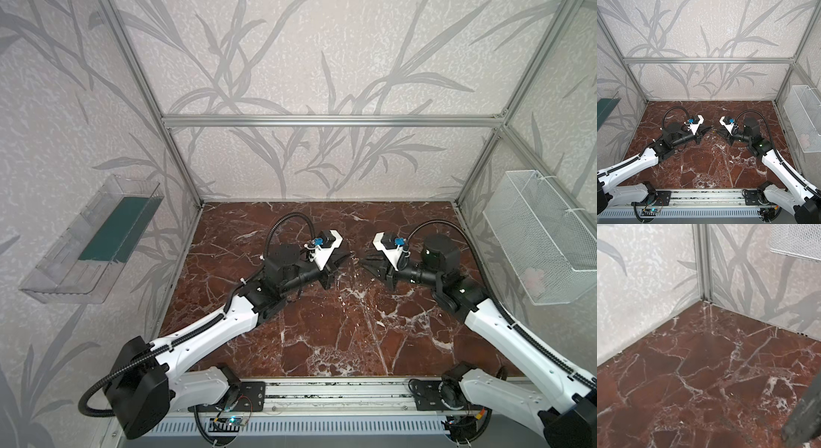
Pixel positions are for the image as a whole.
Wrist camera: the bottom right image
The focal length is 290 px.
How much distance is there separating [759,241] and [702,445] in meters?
0.492

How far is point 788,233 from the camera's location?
1.963 feet

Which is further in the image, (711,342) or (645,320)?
(645,320)

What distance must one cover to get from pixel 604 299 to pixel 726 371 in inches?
11.92

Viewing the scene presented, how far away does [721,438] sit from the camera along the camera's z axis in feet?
1.535

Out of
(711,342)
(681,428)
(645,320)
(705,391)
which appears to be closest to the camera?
(681,428)

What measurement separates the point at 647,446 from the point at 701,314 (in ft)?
1.279

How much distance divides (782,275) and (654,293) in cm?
33.4

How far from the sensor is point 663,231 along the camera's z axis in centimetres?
73.0

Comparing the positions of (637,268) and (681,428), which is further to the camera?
(637,268)

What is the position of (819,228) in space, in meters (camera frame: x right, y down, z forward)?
(0.232, -0.212, 0.564)

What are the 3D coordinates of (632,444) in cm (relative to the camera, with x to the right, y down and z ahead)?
(-11.4, 15.8, 47.8)

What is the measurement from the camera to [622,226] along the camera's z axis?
644mm

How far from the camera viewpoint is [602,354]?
2.219 ft

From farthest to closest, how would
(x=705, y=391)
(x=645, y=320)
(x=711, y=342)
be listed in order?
(x=645, y=320), (x=711, y=342), (x=705, y=391)

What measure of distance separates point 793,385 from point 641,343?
0.357m

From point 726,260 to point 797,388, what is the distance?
425 mm

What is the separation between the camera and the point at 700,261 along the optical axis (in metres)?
0.846

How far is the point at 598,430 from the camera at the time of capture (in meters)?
0.508

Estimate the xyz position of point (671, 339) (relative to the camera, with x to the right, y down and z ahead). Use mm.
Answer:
(-81, 6, 699)

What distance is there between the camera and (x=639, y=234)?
2.233 ft

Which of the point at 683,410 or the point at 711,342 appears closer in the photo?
the point at 683,410

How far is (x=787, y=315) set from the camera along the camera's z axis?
2.532ft
